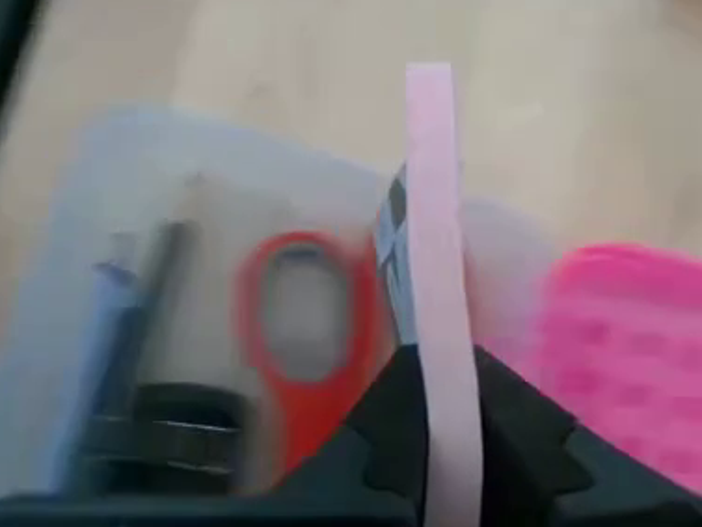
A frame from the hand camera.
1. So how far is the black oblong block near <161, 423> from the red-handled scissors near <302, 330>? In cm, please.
4.9cm
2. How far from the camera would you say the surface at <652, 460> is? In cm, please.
About 18.5cm from the camera.
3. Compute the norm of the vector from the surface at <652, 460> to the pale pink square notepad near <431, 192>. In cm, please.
Straight line: 15.6cm.
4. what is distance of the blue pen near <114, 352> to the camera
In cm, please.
Depth: 18.3cm.
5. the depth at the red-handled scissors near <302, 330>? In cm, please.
The red-handled scissors near <302, 330> sits about 18.4cm away.
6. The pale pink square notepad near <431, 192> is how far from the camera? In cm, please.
7.7cm from the camera.
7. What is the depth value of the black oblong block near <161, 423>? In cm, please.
Estimated at 17.7cm.
